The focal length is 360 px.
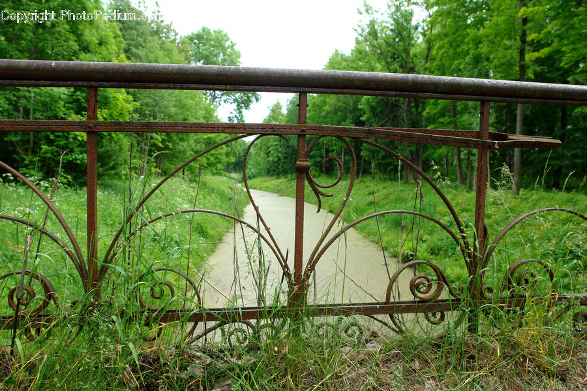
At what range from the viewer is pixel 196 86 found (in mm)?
1215

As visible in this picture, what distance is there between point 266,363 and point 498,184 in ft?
3.50

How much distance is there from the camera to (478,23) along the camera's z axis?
10.5 metres

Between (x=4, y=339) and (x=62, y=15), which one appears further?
(x=62, y=15)

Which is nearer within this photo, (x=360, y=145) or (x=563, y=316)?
(x=563, y=316)

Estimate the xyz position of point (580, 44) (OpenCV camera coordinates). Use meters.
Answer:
(5.47, -2.87, 6.86)

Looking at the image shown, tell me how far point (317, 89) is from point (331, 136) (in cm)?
17

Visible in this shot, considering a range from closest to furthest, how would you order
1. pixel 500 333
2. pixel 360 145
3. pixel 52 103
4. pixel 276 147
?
pixel 500 333, pixel 52 103, pixel 360 145, pixel 276 147

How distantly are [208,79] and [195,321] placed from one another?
2.67ft

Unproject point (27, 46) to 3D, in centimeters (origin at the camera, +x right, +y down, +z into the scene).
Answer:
(-663, -372, 897)

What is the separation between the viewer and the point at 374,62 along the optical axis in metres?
16.3

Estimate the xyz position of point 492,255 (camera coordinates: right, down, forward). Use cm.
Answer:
(76, 23, 138)

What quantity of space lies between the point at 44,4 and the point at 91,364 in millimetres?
10916

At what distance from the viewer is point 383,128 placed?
1309mm

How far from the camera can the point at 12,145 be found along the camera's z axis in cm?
933

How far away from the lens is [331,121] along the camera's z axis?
75.1 feet

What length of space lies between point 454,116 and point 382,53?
4.88m

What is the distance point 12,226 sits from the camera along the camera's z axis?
16.2 feet

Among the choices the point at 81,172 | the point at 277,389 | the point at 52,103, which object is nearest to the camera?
the point at 277,389

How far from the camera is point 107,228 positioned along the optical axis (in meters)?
5.71

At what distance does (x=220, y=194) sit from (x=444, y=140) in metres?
13.9

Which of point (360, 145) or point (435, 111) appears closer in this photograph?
point (435, 111)

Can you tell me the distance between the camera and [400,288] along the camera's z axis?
15.5ft
